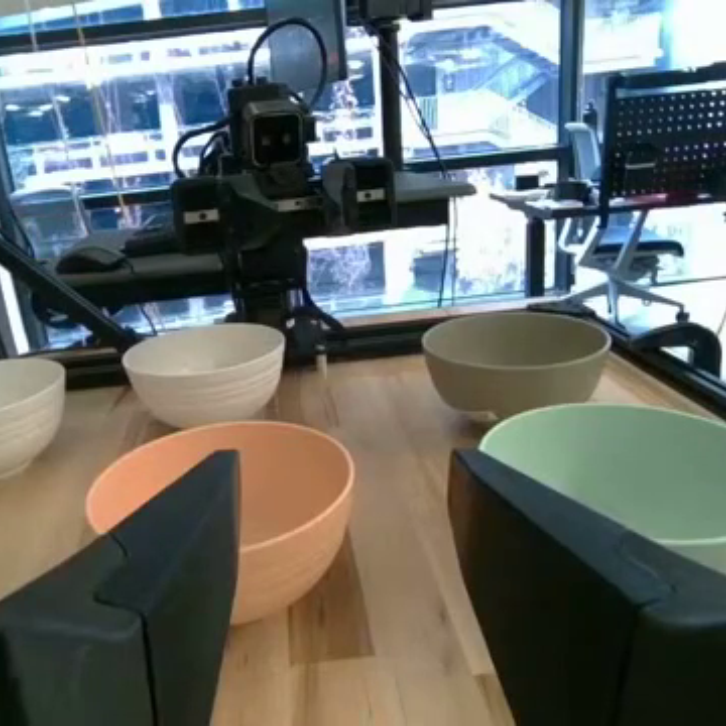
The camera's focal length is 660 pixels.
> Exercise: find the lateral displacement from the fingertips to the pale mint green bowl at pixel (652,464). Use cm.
right by 20.6 cm
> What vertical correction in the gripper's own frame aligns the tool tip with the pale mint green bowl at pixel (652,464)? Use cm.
down by 13.9 cm
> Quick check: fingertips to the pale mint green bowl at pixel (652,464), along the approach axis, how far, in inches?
9.9 in
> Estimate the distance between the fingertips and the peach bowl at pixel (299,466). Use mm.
310 mm
